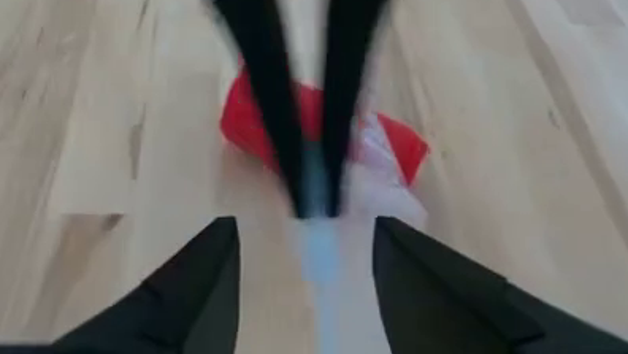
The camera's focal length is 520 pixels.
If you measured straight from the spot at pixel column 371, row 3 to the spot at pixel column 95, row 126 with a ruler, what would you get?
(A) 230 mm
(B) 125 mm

A

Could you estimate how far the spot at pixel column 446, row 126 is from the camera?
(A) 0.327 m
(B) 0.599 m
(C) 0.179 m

A

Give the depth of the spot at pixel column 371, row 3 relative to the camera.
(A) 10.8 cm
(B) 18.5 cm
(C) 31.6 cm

A

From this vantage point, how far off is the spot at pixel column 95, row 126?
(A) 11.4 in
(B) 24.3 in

A

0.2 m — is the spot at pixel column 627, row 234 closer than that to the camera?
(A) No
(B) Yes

A

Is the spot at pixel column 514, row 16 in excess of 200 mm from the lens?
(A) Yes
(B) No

A

